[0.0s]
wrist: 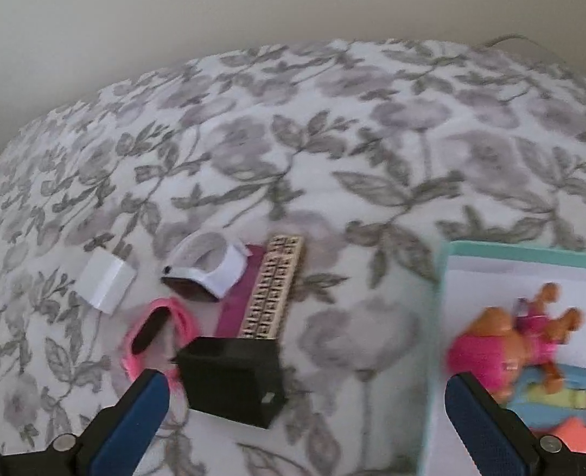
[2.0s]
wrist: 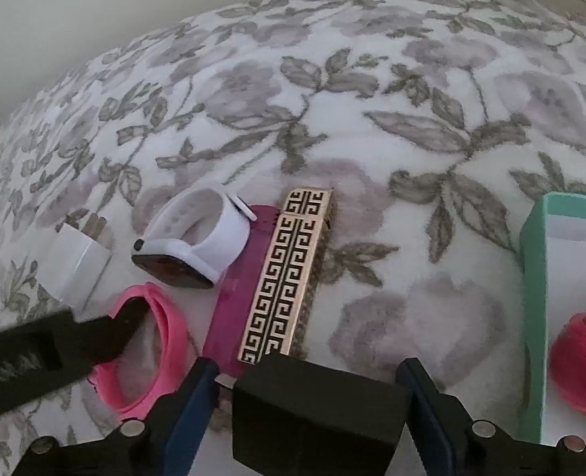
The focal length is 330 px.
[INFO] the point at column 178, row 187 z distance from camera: 19.8 cm
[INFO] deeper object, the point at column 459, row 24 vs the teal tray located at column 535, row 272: the point at column 459, row 24
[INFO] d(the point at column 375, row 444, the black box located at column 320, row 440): 1.5 cm
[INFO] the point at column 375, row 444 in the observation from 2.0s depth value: 7.0 cm
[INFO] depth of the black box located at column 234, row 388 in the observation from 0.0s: 15.3 cm
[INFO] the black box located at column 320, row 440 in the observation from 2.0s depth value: 7.6 cm
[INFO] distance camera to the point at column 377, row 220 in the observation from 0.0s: 22.5 cm
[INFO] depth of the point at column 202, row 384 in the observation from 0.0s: 16.1 cm
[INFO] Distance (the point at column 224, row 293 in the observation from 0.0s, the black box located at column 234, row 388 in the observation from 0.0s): 7.1 cm
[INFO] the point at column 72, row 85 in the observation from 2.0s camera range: 40.6 cm
